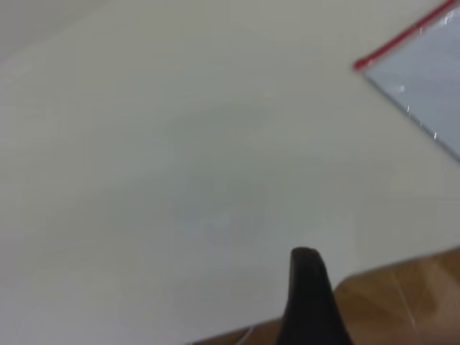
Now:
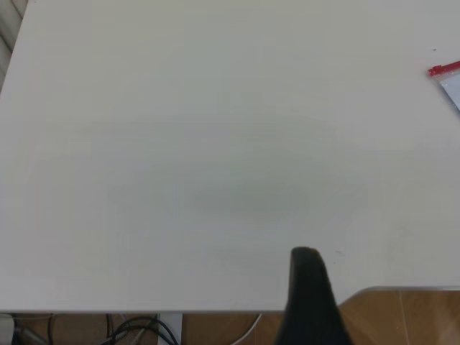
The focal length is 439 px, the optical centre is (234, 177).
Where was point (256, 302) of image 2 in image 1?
[253, 317]
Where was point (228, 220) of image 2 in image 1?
[210, 249]
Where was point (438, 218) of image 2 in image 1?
[392, 199]
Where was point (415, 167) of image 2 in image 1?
[362, 157]
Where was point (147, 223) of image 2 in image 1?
[137, 272]
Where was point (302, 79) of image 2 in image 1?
[244, 99]
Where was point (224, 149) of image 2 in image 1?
[190, 183]
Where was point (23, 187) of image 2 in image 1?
[12, 268]
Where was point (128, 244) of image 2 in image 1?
[124, 296]
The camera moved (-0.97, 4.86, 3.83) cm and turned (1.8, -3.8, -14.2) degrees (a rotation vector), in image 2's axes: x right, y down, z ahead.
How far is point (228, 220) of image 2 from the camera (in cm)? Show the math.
Same point in image 1: (210, 249)
Lens distortion: small
Without the rotation = (210, 249) rotated by (-1.8, 3.8, 14.2) degrees = (220, 258)
Shift in y = 258 − 220 = 38 px
Pixels from centre = 258 − 177 = 81 px
Depth = (focal length × move down − pixels from centre × move ahead) ÷ shift = (439 × 4.86 − 81 × 3.83) ÷ 38 = (2133.54 − 310.23) ÷ 38 = 1823.31 ÷ 38 = 48.0 cm
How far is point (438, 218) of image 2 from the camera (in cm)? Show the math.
Same point in image 1: (392, 199)
Lens distortion: small
Without the rotation = (392, 199) rotated by (-1.8, 3.8, 14.2) degrees = (414, 256)
Shift in y = 256 − 218 = 38 px
Pixels from centre = 256 − 177 = 79 px
Depth = (focal length × move down − pixels from centre × move ahead) ÷ shift = (439 × 4.86 − 79 × 3.83) ÷ 38 = (2133.54 − 302.57) ÷ 38 = 1830.97 ÷ 38 = 48.2 cm
